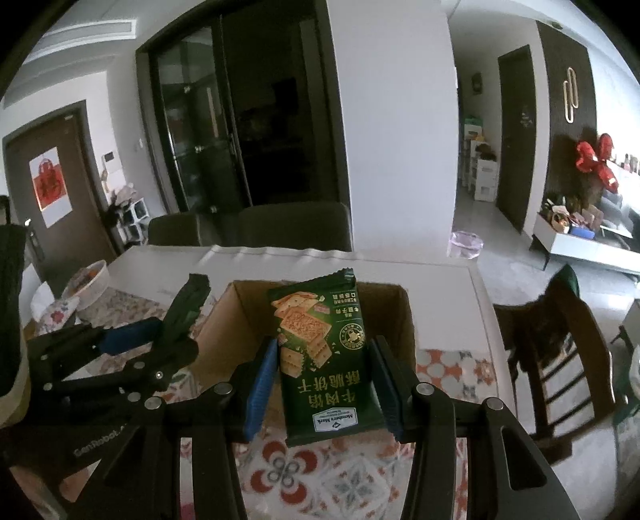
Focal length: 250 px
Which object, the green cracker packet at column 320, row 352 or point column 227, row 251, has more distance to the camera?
point column 227, row 251
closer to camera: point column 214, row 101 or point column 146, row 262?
point column 146, row 262
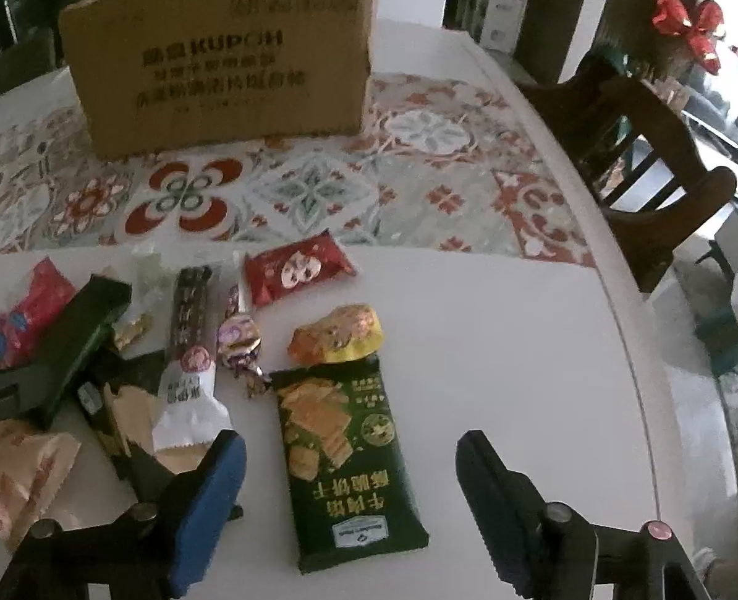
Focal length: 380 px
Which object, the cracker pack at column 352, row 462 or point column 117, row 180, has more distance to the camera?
point column 117, row 180
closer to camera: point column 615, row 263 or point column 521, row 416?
point column 521, row 416
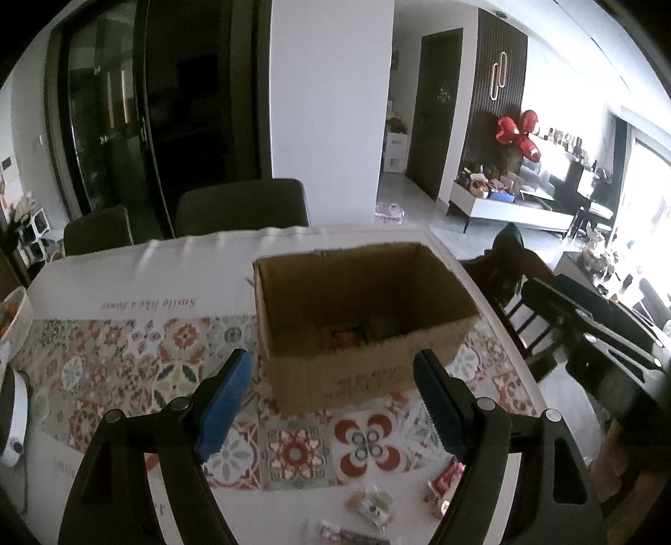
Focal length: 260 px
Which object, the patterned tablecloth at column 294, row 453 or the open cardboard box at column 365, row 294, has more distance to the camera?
the open cardboard box
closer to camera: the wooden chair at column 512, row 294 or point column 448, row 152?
the wooden chair at column 512, row 294
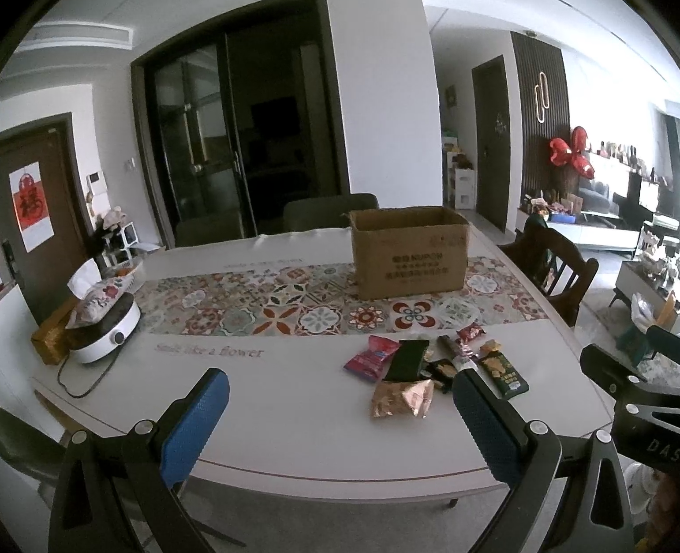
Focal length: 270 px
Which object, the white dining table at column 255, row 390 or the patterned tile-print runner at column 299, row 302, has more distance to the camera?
the patterned tile-print runner
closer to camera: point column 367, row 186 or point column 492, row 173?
point column 367, row 186
